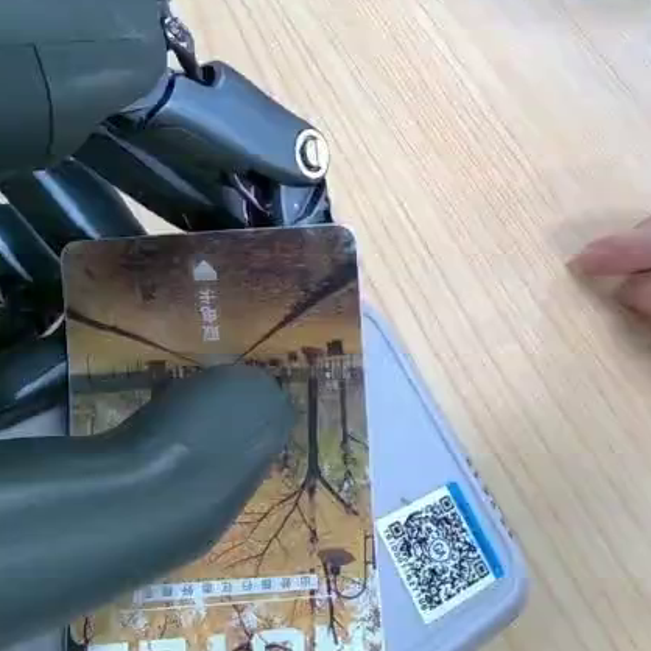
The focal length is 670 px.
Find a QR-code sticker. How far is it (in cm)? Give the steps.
Pixel: (446, 555)
Edges: (413, 503), (462, 600)
Size in pixels = sqrt((462 - 413)**2 + (600 - 503)**2) = 109 px
True size ~ 2.1 cm
Distance = focal length * true size / size in pixels = 670 * 2.1 / 109 = 12.9 cm
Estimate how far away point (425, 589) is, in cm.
13.5
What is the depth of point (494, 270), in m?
0.235
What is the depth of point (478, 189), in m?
0.255
